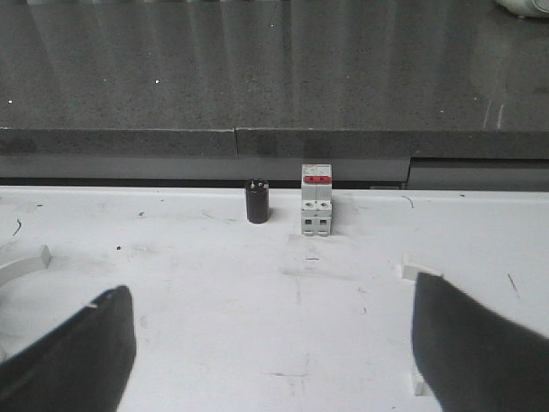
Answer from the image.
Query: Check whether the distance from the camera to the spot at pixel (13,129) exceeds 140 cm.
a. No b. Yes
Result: a
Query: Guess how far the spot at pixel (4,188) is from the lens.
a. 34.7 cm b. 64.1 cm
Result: b
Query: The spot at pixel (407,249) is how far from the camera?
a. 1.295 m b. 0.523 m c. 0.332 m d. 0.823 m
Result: b
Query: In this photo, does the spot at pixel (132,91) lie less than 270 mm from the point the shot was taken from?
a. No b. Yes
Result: a
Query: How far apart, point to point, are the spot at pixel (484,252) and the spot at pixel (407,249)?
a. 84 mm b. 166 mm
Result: a
